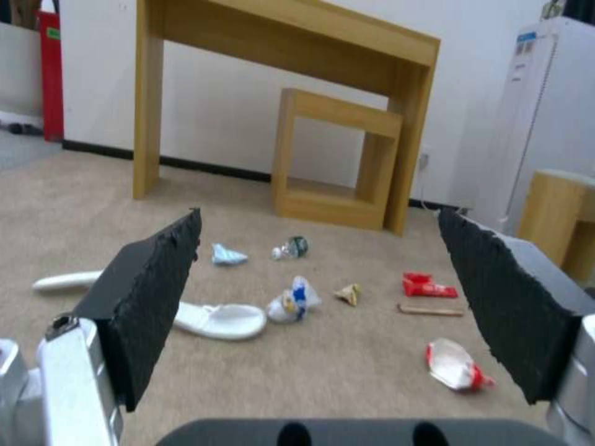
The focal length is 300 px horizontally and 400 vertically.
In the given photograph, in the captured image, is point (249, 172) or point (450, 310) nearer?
point (450, 310)

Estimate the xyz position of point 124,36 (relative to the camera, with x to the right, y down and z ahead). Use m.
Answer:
(-1.023, -0.823, 1.723)

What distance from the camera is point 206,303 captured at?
0.812 m

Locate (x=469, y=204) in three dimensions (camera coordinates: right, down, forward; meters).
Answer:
(1.443, -0.114, 2.490)

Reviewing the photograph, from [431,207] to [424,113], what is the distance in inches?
40.87

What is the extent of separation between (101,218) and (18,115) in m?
1.350

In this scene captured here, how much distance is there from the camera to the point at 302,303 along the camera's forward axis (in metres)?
0.818

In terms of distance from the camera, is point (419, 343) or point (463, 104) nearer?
point (419, 343)

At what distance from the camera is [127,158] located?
1.859m

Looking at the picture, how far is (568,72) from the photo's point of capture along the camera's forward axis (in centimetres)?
171.4

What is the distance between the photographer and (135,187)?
4.342 ft

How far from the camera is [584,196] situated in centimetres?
143.6

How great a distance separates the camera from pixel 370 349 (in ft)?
2.598

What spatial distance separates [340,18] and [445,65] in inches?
48.86

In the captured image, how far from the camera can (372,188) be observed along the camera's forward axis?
1751 mm

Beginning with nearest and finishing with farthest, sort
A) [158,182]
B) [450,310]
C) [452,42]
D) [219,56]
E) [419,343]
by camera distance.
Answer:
[419,343] → [450,310] → [158,182] → [219,56] → [452,42]

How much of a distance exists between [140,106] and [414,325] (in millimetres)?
1255

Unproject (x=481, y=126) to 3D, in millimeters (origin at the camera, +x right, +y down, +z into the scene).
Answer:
(1464, -582, 2358)

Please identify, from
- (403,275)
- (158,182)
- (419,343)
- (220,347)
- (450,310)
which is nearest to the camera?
(220,347)

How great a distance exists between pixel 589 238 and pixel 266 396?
6.381ft

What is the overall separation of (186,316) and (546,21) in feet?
7.436

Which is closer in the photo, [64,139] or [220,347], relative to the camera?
[220,347]

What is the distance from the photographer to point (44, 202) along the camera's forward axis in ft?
3.688
